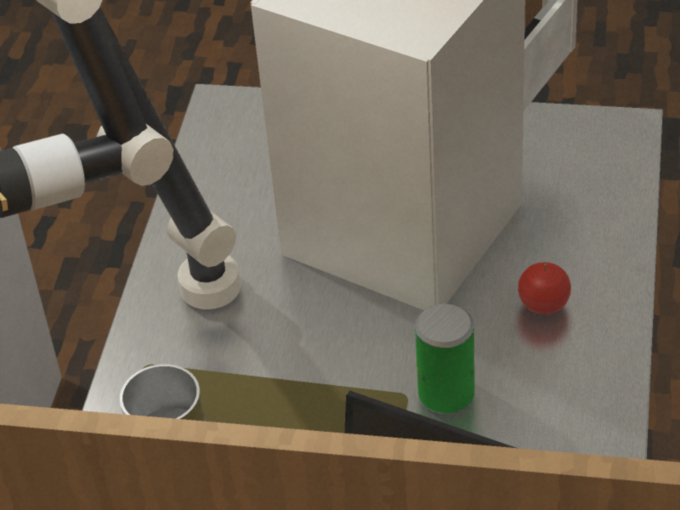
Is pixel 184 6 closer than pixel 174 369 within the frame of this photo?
No

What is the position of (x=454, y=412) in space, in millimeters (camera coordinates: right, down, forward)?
(131, 181, 1976)

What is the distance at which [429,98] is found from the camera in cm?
185.9

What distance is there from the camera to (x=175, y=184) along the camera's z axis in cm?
197.0

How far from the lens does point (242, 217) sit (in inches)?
88.19

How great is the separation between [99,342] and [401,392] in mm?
1143

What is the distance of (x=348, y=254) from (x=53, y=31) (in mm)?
1776

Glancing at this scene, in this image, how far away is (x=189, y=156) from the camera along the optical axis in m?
2.332

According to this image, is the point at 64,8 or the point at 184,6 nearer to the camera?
the point at 64,8

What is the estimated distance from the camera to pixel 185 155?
7.657 feet

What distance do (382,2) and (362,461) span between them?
0.788m

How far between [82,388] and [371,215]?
1.079m

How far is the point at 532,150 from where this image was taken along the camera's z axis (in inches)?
90.48

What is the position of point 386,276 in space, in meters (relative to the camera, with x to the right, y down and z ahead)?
(0.057, 0.026, 2.098)

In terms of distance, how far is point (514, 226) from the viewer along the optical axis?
2.196 meters

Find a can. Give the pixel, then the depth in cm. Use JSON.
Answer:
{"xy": [444, 358], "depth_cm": 190.9}

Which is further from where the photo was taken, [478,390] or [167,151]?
[478,390]

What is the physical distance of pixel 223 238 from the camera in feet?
6.771
